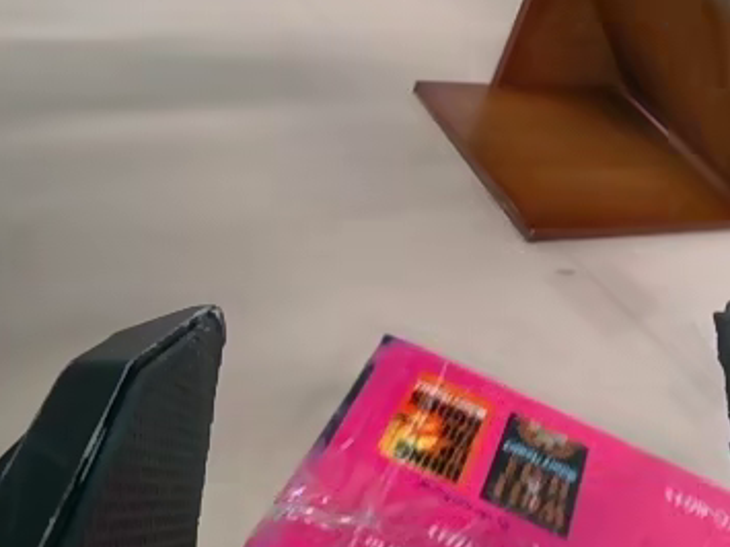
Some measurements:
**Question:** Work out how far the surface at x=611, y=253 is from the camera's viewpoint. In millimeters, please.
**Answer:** 427

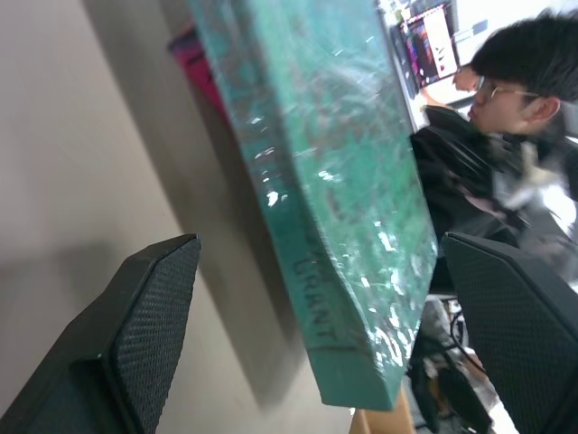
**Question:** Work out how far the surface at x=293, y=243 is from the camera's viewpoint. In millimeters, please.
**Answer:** 127

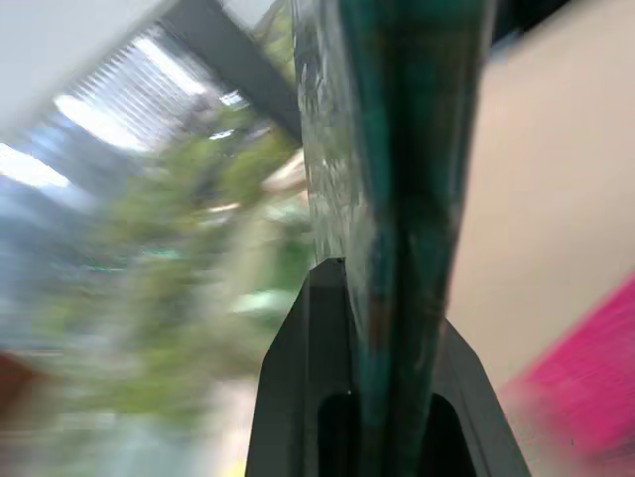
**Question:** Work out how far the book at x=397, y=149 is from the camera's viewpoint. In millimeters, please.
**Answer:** 53

